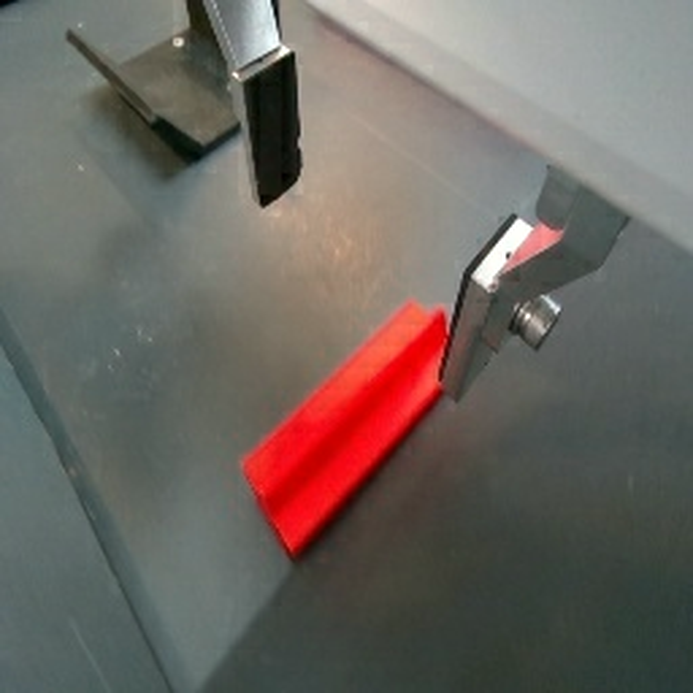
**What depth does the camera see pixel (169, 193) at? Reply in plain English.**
In this image, the depth of pixel (169, 193) is roughly 27.9 centimeters.

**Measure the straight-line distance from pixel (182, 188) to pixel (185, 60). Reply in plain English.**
Going straight from pixel (182, 188) to pixel (185, 60) covers 11.4 centimeters.

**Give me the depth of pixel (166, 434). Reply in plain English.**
The z-distance from the camera to pixel (166, 434) is 20.1 centimeters.

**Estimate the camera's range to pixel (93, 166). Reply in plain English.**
In camera coordinates, pixel (93, 166) has a depth of 29.3 centimeters.

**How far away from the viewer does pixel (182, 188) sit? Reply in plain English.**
The distance between the lens and pixel (182, 188) is 28.1 centimeters.

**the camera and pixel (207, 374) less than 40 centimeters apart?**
yep

